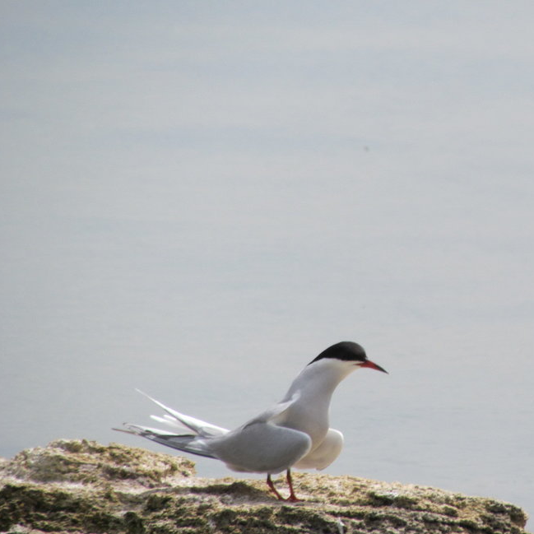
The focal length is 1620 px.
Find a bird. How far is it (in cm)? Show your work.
Pixel: (271, 426)
Opposite edges: (122, 431), (385, 370)
Span in the image = √((385 − 122)² + (431 − 370)²) = 270 px
Actual span ≈ 32.0 cm
Distance from the camera = focal length × actual span ÷ span in the image = 1620 × 32.0 ÷ 270 = 192.0 cm
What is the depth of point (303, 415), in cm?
191.2
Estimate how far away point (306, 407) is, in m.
1.918
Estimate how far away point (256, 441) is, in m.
1.877
